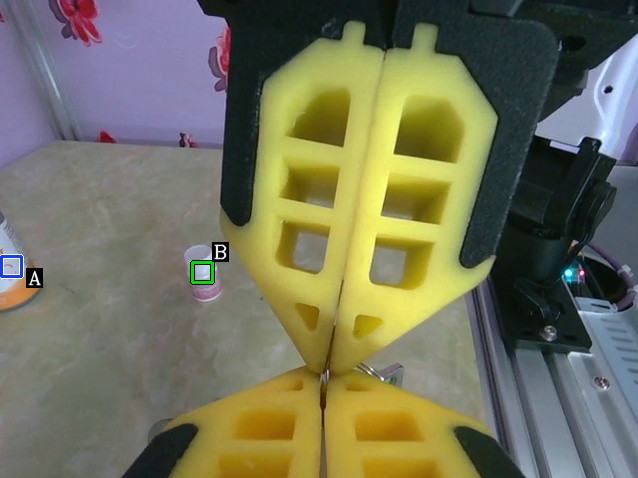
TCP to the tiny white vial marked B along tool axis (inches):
9.1
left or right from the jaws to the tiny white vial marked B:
left
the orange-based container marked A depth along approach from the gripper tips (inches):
8.9
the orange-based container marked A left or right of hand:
left
